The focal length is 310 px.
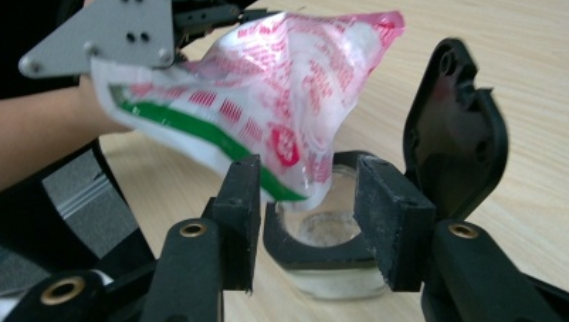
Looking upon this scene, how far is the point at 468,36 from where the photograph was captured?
0.365 metres

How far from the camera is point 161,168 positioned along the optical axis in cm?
36.3

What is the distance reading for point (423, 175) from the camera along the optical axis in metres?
0.162

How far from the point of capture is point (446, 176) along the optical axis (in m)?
0.133

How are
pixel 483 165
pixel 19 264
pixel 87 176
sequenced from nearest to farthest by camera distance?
pixel 483 165
pixel 19 264
pixel 87 176

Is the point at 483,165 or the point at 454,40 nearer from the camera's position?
the point at 483,165

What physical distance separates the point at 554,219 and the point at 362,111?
0.184 metres

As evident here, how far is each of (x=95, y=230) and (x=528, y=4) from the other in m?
1.385

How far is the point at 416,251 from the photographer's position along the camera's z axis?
2.94 inches

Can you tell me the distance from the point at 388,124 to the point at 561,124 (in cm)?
14.2

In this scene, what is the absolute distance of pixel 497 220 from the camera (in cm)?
23.1

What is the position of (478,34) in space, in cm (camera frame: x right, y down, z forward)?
(22.9, -14.9, 36.2)

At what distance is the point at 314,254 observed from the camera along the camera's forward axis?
6.55 inches

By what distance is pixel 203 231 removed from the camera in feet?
0.222

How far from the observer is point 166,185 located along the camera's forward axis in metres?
0.343

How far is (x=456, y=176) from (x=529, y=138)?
0.669 feet

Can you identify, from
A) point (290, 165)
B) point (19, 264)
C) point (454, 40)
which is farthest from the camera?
point (19, 264)

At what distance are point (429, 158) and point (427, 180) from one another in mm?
12

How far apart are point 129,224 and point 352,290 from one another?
113.5cm

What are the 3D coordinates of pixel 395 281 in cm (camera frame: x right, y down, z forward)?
(2.8, 3.0, 7.8)

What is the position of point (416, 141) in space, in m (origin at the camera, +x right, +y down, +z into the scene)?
(0.072, -0.011, 0.168)

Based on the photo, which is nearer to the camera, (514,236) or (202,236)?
(202,236)

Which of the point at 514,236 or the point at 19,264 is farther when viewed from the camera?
the point at 19,264
